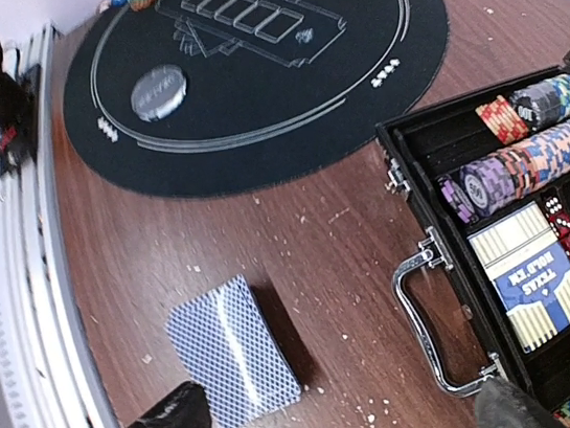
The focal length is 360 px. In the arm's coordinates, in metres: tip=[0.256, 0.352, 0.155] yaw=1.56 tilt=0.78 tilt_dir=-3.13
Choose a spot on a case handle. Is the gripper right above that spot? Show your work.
Case handle: at (429, 257)
Where the gripper would land: (349, 371)
Gap right in the image ≈ 0.054 m
Gap up in the image ≈ 0.073 m
Image right, in the arm's axes = (cos(yaw), sin(yaw)) = (cos(1.56), sin(1.56)) = (0.011, 1.000)
Image up, in the arm's axes = (-sin(yaw), cos(yaw)) = (-1.000, 0.011)
Move = gap right * image right + gap up * image up = 0.054 * (0.011, 1.000) + 0.073 * (-1.000, 0.011) = (-0.072, 0.055) m
New position = tip + move = (0.256, 0.352) + (-0.072, 0.055) = (0.184, 0.407) m
Length of the move = sqrt((-0.072)^2 + 0.055^2) = 0.091 m
Lined up (within 0.02 m)? 0.091 >= 0.02, so no
